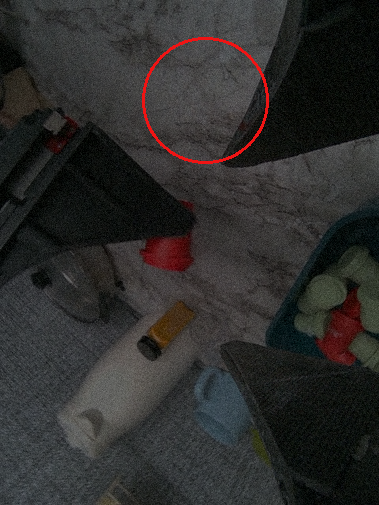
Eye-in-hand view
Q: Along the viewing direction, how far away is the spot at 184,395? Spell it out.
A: six hundred forty-nine millimetres
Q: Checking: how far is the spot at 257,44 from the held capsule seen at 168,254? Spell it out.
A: two hundred twenty-three millimetres
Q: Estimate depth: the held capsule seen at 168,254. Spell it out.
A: one hundred eighty-five millimetres
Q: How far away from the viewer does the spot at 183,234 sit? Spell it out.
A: one hundred eighty-three millimetres
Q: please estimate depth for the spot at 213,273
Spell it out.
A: four hundred sixty-eight millimetres
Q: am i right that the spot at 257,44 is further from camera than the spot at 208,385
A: nope
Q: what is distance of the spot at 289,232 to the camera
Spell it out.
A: three hundred fifty-four millimetres
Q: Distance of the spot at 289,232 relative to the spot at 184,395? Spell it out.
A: four hundred fifty-five millimetres
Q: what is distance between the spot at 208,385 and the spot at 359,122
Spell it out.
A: five hundred thirty-two millimetres
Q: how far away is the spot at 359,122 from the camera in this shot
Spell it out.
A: ninety-six millimetres
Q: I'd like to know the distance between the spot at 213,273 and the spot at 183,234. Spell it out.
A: two hundred ninety-one millimetres
